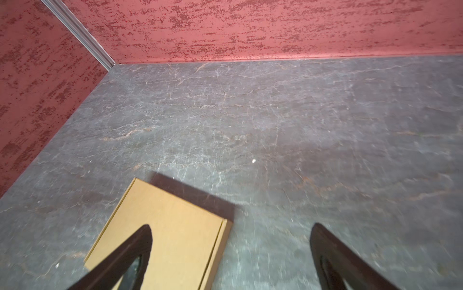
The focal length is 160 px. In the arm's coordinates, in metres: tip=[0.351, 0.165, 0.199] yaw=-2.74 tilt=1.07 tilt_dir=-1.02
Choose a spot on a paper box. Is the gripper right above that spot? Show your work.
Paper box: pixel (175, 231)
Going straight down, the gripper lands at: (261, 247)
Gap right in the image ≈ -0.122 m
Gap up in the image ≈ 0.020 m
Image right, in the arm's axes = (cos(yaw), sin(yaw)) = (cos(-2.74), sin(-2.74)) = (-0.920, -0.391)
Image up, in the arm's axes = (-sin(yaw), cos(yaw)) = (0.391, -0.920)
Move = gap right × image right + gap up × image up = -0.122 × (-0.920, -0.391) + 0.020 × (0.391, -0.920) = (0.120, 0.029) m
Target = tip + move = (0.351, 0.165) + (0.120, 0.029) = (0.471, 0.194) m
Length of the move = √(0.120² + 0.029²) = 0.123 m
Lined up (within 0.02 m)? 0.123 ≥ 0.02, so no
